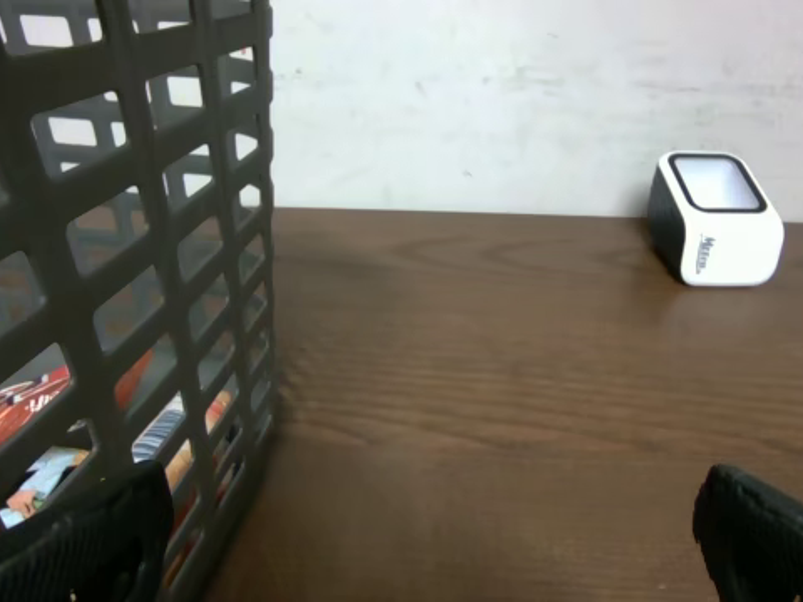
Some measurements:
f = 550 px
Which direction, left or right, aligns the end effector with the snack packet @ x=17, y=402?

Easy: left.

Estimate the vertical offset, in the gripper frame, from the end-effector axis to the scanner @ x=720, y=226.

The gripper's vertical error to the scanner @ x=720, y=226, expressed in its own frame, is 70 millimeters down.

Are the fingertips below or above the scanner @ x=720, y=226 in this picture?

The fingertips appear below the scanner @ x=720, y=226 in the picture.

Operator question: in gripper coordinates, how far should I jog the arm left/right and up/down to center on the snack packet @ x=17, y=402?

Go 167 millimeters to the left and 61 millimeters down.

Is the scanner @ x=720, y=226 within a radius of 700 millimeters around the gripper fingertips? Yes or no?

yes

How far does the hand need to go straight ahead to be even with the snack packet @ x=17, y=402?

Looks like 107 millimeters.

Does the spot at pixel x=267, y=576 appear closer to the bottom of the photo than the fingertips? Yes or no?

Yes.

